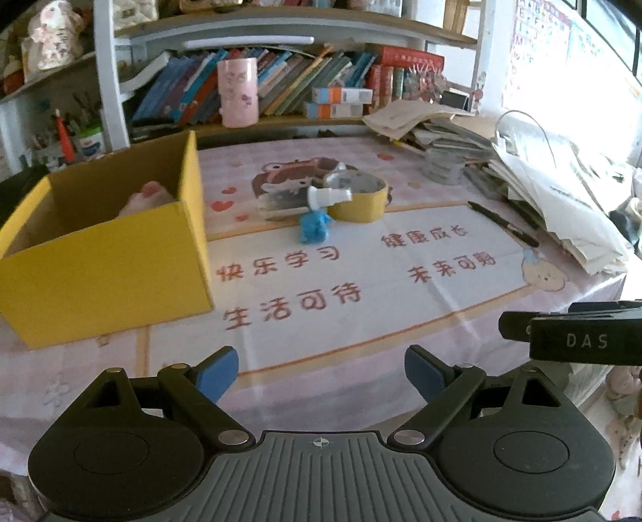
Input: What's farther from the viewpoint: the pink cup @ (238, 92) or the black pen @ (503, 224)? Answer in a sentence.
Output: It would be the pink cup.
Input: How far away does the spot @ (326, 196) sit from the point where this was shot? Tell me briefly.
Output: Roughly 34.5 cm.
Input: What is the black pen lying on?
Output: the printed tablecloth
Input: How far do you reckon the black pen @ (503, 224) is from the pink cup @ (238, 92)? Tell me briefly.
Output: About 57.7 cm.
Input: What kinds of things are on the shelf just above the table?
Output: books and a pink cup
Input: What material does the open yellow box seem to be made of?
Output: cardboard
